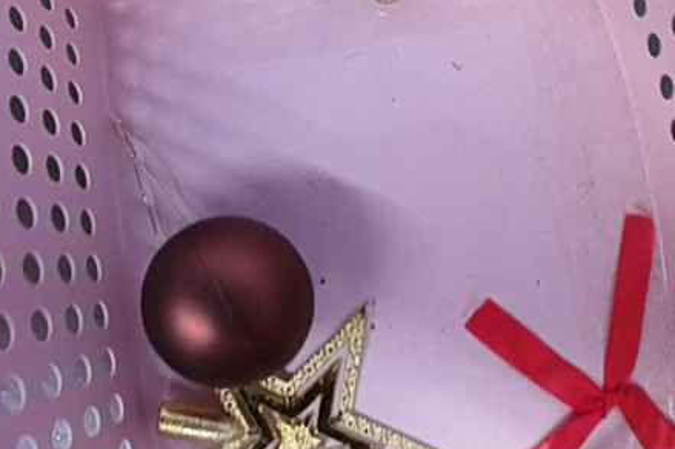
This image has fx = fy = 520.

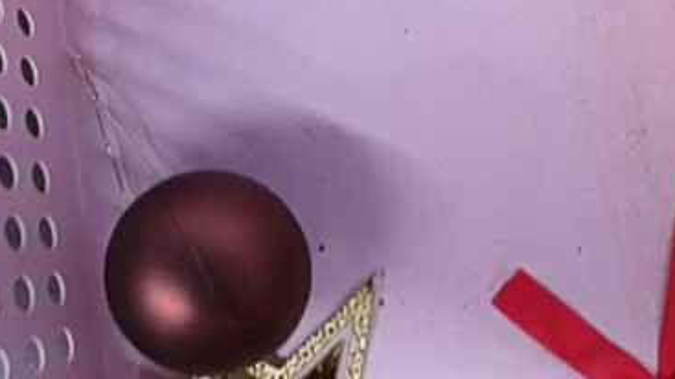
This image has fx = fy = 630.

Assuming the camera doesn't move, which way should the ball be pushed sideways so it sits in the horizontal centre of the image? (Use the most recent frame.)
right
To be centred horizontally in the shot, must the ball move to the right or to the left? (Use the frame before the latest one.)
right
